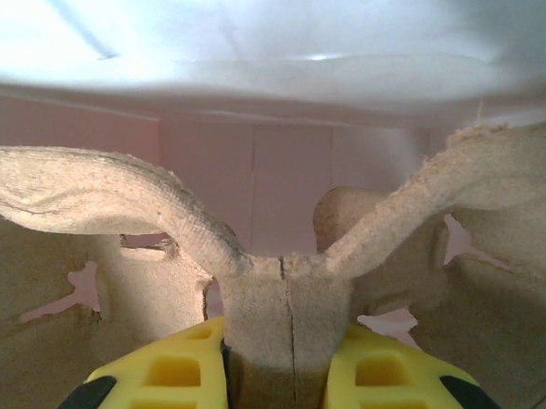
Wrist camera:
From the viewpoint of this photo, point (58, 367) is 11.5 centimetres away.
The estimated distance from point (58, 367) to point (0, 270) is 3.8 centimetres.
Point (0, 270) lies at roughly 10.0 centimetres from the camera.
